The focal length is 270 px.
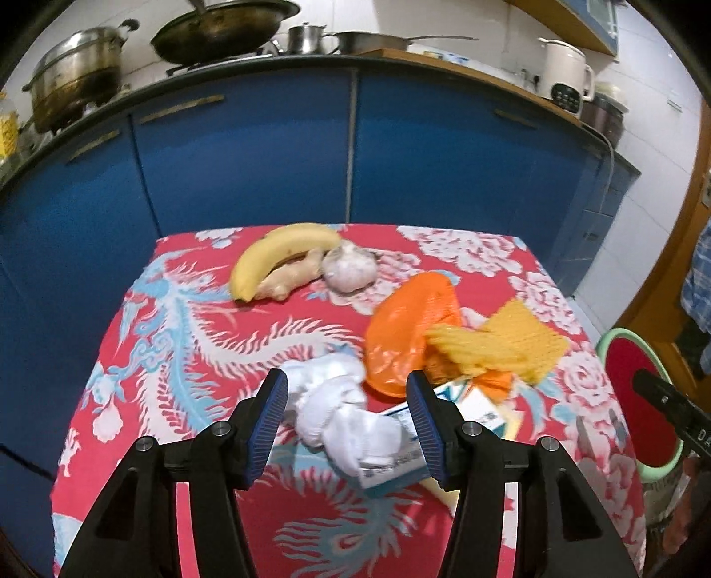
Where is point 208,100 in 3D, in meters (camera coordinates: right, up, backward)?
(-0.215, 0.310, -0.291)

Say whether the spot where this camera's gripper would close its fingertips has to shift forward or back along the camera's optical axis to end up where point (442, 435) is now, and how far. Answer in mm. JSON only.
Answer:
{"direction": "back", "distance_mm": 56}

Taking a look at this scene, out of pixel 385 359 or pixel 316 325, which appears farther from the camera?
pixel 316 325

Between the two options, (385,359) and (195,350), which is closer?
(385,359)

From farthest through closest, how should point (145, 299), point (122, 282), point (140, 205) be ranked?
point (122, 282) → point (140, 205) → point (145, 299)

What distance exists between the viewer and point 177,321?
0.780 ft

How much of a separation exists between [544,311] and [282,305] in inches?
11.77

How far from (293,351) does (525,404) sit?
206 millimetres

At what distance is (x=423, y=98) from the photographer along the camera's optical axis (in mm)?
374

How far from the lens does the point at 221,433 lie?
7.1cm

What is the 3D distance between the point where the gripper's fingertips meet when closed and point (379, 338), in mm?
81

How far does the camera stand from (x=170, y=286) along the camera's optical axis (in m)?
0.273

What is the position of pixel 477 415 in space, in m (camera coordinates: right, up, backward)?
(0.075, -0.065, -0.138)

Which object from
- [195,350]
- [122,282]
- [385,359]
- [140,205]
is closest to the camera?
[385,359]

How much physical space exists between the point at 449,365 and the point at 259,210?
0.429m

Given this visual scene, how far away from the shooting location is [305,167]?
431 millimetres

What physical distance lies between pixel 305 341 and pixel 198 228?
374 mm

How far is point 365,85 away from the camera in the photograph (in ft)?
1.130

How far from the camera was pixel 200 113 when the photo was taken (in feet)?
1.008

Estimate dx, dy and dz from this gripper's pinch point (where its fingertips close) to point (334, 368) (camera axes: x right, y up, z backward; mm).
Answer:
(-8, -2, -24)

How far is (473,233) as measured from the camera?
38.1 centimetres

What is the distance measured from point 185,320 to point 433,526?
27.7 centimetres

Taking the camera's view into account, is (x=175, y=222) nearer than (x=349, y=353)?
No

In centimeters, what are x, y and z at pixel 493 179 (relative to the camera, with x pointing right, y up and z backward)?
(33.1, 28.8, -52.4)

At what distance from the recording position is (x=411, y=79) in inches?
13.52

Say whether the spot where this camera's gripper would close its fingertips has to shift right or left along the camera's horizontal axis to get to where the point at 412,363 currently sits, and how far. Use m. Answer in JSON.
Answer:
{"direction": "right", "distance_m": 0.046}

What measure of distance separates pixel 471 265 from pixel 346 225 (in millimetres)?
176
